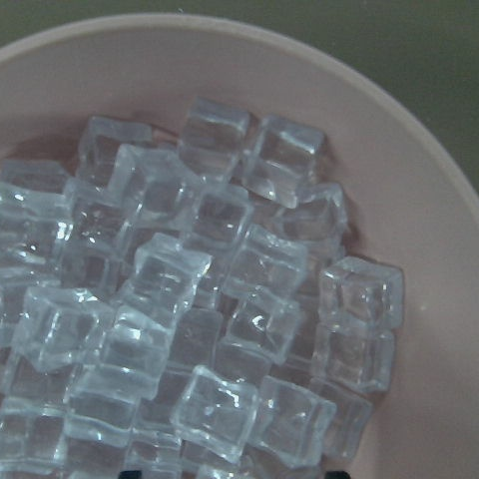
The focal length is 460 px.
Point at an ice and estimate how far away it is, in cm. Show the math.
Pixel: (293, 418)
Endpoints: (279, 457), (301, 387)
Size in the image = √((301 - 279)² + (457 - 387)²) = 73 px
Physical size ≈ 2.5 cm
Depth = focal length · physical size / size in the image = 460 · 2.5 / 73 = 15.8 cm
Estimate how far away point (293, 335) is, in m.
0.17
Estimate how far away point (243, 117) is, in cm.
16.2
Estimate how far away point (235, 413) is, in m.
0.16
